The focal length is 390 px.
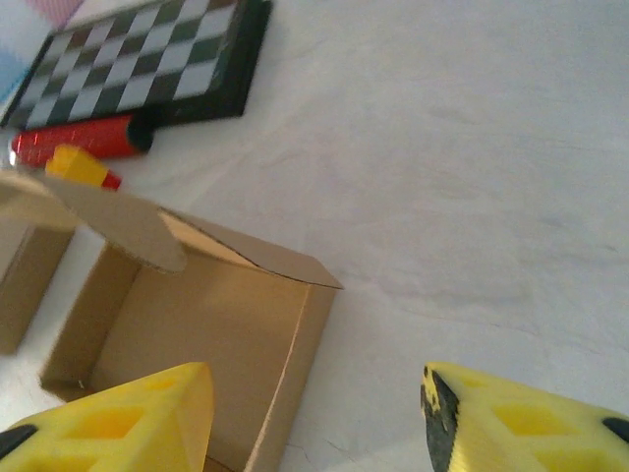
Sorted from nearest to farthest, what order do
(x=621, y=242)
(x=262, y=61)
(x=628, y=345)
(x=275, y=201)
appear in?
1. (x=628, y=345)
2. (x=621, y=242)
3. (x=275, y=201)
4. (x=262, y=61)

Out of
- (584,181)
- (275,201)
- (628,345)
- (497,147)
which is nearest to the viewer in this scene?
(628,345)

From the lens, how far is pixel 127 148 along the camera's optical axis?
416 millimetres

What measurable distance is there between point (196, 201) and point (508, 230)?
272mm

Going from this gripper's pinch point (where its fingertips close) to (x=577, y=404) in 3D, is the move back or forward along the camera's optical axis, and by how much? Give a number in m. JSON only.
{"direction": "back", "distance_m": 0.024}

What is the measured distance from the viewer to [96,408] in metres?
0.071

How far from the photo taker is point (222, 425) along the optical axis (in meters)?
0.272

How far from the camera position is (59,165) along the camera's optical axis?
378mm

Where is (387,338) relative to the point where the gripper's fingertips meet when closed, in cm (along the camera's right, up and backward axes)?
(5.0, -3.2, -16.4)

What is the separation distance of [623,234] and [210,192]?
1.052 feet

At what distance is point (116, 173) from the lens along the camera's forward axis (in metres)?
0.439

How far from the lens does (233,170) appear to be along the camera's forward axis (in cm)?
37.3

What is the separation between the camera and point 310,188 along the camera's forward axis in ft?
1.084

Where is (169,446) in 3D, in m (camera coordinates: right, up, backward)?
(-0.025, -0.038, -0.069)

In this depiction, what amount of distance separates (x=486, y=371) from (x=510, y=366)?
0.55 inches

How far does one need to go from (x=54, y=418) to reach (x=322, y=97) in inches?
13.74

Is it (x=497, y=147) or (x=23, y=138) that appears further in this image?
(x=23, y=138)

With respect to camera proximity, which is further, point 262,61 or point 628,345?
point 262,61

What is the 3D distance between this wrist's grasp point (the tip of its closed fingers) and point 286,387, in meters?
0.158

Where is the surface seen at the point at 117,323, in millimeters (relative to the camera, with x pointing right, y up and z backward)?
(-172, -76, -343)

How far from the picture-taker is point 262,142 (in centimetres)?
37.3

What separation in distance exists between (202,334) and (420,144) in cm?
23.1

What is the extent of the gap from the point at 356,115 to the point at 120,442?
32.6cm

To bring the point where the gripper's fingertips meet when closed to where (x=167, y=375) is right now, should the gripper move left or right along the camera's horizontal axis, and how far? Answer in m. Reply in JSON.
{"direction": "left", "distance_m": 0.033}

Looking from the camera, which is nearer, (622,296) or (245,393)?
(622,296)

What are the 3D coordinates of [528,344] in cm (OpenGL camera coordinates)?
(12.9, -6.3, -22.6)

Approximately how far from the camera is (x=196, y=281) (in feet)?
1.085
